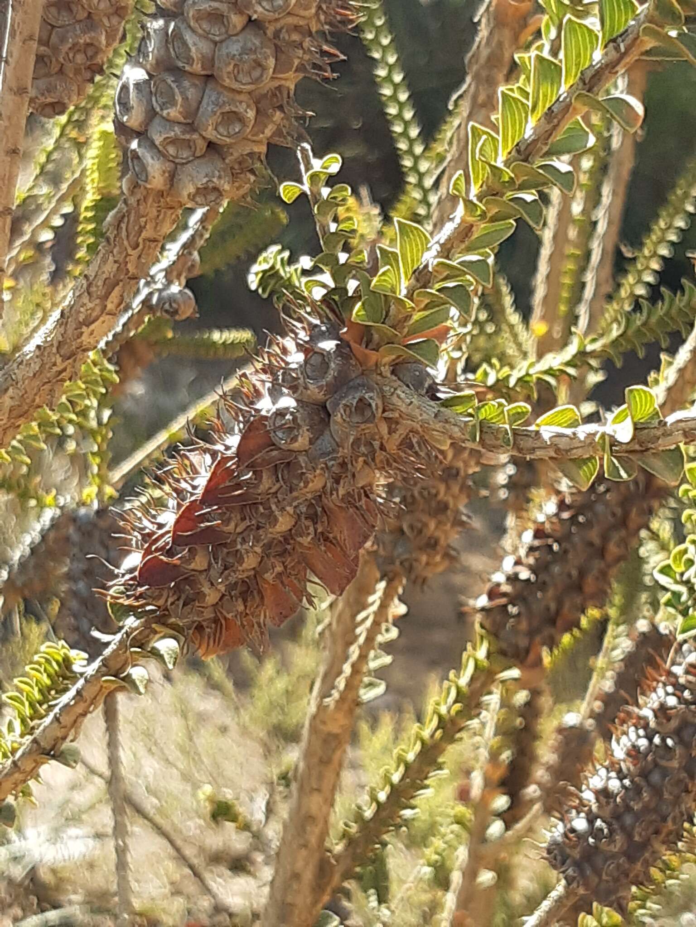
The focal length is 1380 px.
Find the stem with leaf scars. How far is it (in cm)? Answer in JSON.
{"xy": [542, 134], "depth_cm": 19.0}
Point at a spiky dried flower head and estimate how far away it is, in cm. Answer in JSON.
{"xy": [266, 499], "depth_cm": 20.6}
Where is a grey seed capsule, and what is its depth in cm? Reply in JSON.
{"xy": [245, 59], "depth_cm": 19.5}
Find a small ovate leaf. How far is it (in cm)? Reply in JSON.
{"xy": [543, 84], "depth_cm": 18.7}
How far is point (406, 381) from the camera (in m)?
0.199
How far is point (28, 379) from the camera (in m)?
0.222
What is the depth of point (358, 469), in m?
0.201
